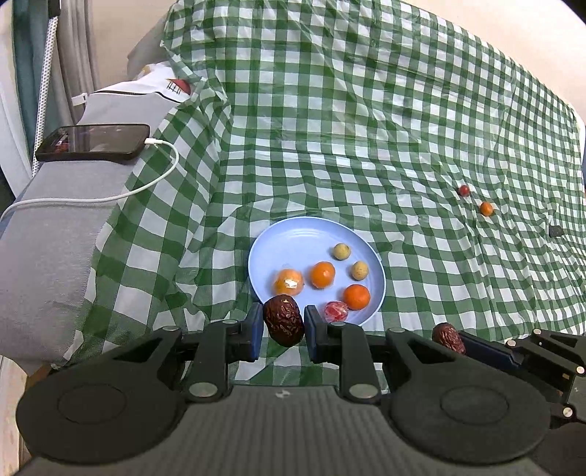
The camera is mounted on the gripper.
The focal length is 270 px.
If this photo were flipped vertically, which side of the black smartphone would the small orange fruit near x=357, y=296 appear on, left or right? Right.
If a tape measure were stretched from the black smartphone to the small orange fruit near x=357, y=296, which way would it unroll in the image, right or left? Right.
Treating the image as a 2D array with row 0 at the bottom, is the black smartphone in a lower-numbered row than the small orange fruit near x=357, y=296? No.
